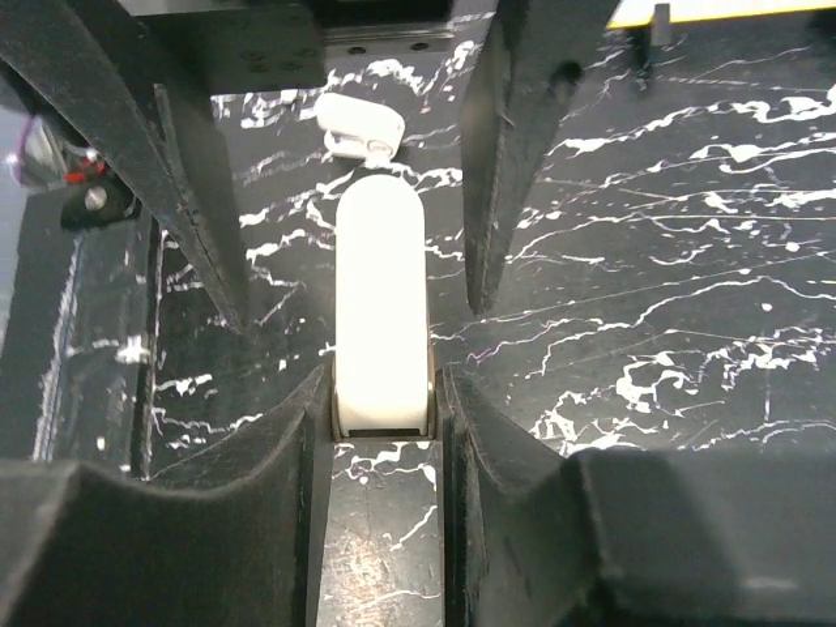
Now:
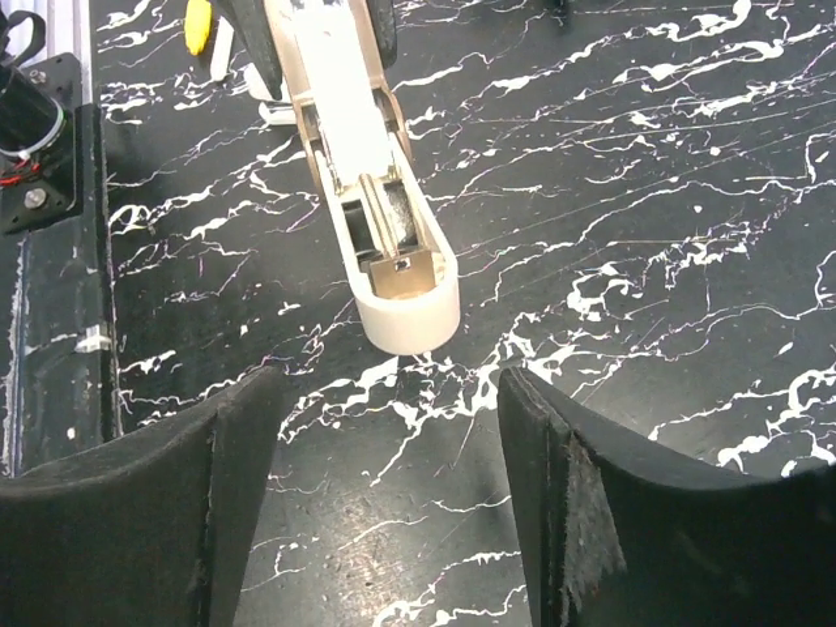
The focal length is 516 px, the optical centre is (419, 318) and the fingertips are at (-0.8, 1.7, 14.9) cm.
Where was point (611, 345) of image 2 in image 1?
[658, 441]
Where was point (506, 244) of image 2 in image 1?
[559, 316]
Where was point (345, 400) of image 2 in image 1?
[375, 455]
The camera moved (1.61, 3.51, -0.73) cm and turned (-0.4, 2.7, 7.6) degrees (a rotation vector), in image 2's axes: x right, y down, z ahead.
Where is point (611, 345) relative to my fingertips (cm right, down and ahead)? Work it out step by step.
Match in image 1: (658, 441)
Lens distortion: small
With the camera's turn undone = (658, 441) rotated by (0.4, -2.7, -7.6) degrees = (642, 404)
Parallax in y = 404 - 345 = 59 px
Pixels from centre = 404 - 318 = 86 px
Depth = (focal length × move down - pixels from centre × move ahead) / parallax = (516 × 3.51 - 86 × (-0.73)) / 59 = (1811.16 - (-62.78)) / 59 = 1873.94 / 59 = 31.8 cm
Right of the camera = (x - centre x) × depth / focal length = (611 - 419) × 31.8 / 516 = 11.8 cm
Down from the camera = (y - centre y) × depth / focal length = (345 - 318) × 31.8 / 516 = 1.7 cm
Offset = (right, down, depth) - fingertips = (11.8, 1.7, 31.8) - (-0.8, 1.7, 14.9) = (12.6, 0.0, 16.9) cm
Would closing now pinch that exact spot? no
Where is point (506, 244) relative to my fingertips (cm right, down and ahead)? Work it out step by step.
Match in image 1: (559, 316)
Lens distortion: small
With the camera's turn undone = (559, 316) rotated by (0.4, -2.7, -7.6) degrees = (532, 296)
Parallax in y = 296 - 244 = 52 px
Pixels from centre = 296 - 318 = -22 px
Depth = (focal length × move down - pixels from centre × move ahead) / parallax = (516 × 3.51 - (-22) × (-0.73)) / 52 = (1811.16 - 16.06) / 52 = 1795.1 / 52 = 34.5 cm
Right of the camera = (x - centre x) × depth / focal length = (506 - 419) × 34.5 / 516 = 5.8 cm
Down from the camera = (y - centre y) × depth / focal length = (244 - 318) × 34.5 / 516 = -4.9 cm
Offset = (right, down, depth) - fingertips = (5.8, -4.9, 34.5) - (-0.8, 1.7, 14.9) = (6.6, -6.6, 19.6) cm
Would closing now pinch that exact spot? no
